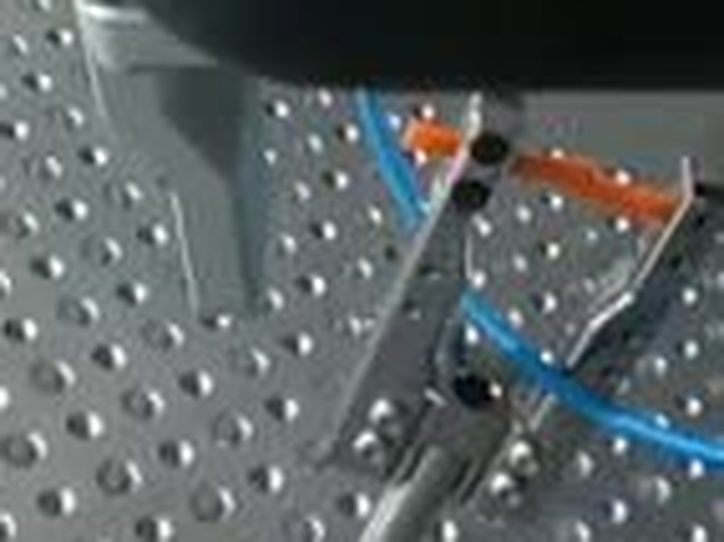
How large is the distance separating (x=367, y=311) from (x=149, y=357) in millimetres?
57

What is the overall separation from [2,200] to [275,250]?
6.6 cm

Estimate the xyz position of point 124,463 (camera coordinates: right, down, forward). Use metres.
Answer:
(-0.050, 0.040, 0.325)

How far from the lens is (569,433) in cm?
20.0

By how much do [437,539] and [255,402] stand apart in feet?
0.165

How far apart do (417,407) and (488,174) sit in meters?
0.040

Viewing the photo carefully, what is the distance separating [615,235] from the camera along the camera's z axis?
0.422m

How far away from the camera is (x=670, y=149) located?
457 mm

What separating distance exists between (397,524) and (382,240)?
0.591ft

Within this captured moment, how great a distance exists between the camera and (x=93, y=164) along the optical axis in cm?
38.1

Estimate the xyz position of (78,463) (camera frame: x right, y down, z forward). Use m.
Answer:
(-0.058, 0.039, 0.321)

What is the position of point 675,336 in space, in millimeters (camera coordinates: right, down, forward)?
(82, 17, 402)

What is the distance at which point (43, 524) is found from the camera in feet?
1.014

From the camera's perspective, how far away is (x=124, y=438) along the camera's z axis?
329 millimetres

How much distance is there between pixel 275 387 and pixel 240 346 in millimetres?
13

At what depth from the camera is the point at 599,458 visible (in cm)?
36.4

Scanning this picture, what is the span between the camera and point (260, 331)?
359 millimetres

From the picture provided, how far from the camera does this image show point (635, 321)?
0.606ft
